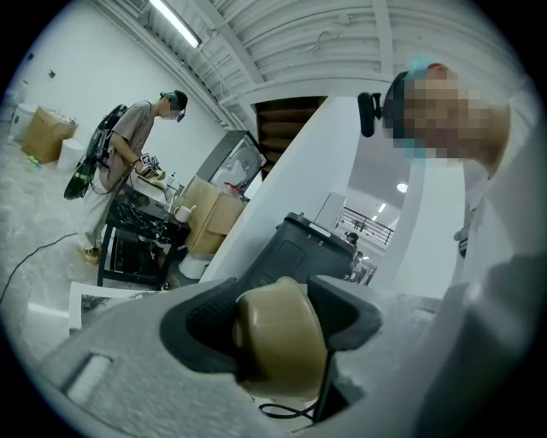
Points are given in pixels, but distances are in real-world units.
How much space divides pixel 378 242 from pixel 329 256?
5654mm

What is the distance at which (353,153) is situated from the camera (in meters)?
2.379

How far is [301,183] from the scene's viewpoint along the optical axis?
1.186 m

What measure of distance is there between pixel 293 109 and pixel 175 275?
97.28 inches

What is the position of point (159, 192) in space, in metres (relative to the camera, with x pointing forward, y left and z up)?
(0.967, 1.050, 0.229)

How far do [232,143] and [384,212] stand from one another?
5.839m

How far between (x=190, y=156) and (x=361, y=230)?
647.2 centimetres

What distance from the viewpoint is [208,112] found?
2.347 meters

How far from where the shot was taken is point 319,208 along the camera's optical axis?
6.450 ft

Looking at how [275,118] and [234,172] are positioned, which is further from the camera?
[275,118]

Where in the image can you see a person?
(119, 162)

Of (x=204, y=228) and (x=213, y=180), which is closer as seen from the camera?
(x=204, y=228)

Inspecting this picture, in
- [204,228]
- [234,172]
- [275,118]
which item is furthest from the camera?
[275,118]

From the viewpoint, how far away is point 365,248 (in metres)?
4.642

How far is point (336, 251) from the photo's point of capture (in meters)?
0.684

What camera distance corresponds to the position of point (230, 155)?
1.439 metres

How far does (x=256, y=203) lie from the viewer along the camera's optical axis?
89.2cm

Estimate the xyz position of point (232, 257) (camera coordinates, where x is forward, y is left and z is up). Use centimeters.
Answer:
(90.5, 29.1, -29.6)

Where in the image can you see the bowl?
(279, 340)
